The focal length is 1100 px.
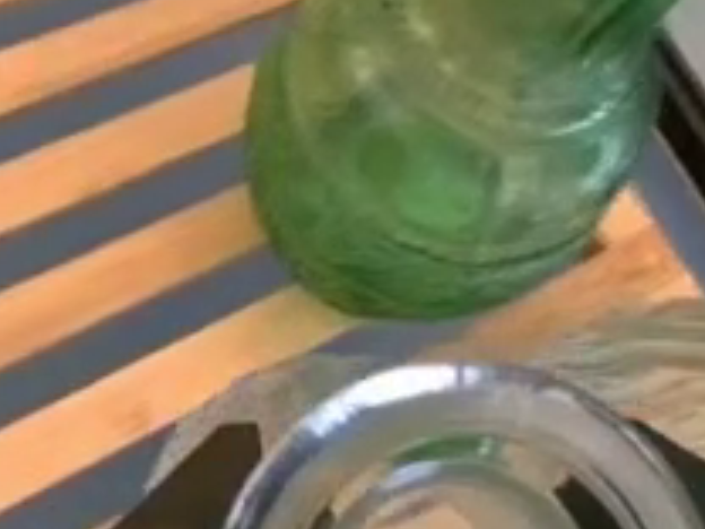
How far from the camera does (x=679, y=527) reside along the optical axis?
81 mm

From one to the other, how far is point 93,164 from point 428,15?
101 mm

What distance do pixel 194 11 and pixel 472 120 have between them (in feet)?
0.371

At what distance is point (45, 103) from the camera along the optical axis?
0.253m

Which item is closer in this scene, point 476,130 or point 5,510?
point 476,130

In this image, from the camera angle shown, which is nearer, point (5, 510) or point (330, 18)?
point (330, 18)

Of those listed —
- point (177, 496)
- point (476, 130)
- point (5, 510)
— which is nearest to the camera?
point (177, 496)

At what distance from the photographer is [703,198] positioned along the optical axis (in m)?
0.498

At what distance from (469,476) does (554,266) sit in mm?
133

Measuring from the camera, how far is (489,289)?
0.209 meters

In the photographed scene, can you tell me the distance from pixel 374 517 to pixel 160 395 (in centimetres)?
15.8

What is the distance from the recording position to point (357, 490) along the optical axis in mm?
80

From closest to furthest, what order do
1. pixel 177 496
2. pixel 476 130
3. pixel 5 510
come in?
pixel 177 496
pixel 476 130
pixel 5 510

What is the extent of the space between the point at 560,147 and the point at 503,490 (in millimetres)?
113

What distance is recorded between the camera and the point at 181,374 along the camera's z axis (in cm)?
23.5

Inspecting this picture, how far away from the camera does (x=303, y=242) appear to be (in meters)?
0.216

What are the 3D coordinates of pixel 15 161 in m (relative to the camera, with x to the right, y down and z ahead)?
(-0.076, -0.023, 0.246)

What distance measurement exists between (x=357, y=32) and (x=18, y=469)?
0.109 m

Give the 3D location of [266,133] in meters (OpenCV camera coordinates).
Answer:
(-0.017, -0.025, 0.213)

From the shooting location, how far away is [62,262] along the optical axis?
0.793ft

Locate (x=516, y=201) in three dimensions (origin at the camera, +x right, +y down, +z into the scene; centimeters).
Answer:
(2.8, -1.1, 19.2)

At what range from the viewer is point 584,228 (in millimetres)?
203
